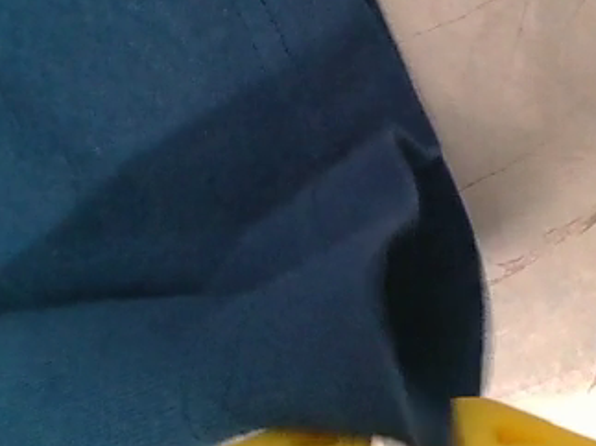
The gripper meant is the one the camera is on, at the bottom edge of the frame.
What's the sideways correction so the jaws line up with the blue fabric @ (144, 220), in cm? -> I'd say 6.0 centimeters to the left.
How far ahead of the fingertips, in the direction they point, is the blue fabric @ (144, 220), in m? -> I'd say 0.072 meters.
